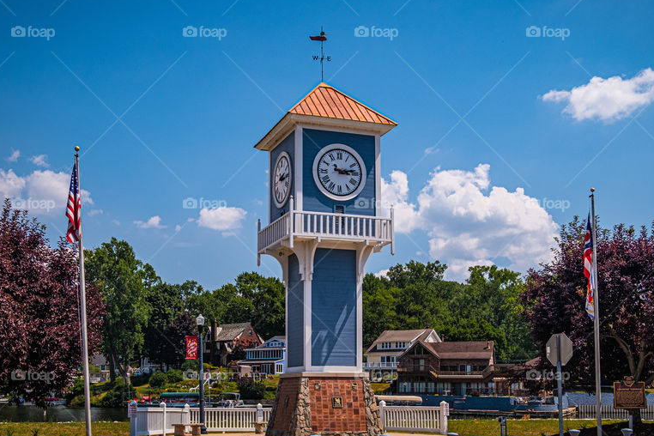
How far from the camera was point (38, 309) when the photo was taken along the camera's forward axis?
23.3 meters

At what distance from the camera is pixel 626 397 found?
2242cm

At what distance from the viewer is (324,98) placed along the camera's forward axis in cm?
2765

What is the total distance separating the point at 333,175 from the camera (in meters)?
26.5

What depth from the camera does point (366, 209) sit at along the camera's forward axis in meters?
26.9

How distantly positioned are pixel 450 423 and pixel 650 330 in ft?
42.4

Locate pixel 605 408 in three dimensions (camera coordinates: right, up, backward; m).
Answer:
(17.64, -12.04, -45.94)

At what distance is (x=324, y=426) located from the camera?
80.2 feet

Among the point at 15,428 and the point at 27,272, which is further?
the point at 15,428

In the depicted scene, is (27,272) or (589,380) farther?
(589,380)

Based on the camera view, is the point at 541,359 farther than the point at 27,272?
Yes

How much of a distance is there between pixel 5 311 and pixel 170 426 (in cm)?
1013

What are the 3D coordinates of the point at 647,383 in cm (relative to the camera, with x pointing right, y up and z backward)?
(1202, -620, -2715)

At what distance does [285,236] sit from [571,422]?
2123cm

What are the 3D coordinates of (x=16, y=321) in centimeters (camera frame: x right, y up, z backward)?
(-885, -295, -2148)

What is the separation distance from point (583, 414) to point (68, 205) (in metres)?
38.0

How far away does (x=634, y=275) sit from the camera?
89.6 feet

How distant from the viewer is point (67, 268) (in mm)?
24405

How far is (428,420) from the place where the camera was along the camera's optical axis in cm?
2826

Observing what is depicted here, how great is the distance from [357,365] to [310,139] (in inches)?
321

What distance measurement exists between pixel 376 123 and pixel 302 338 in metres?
8.12
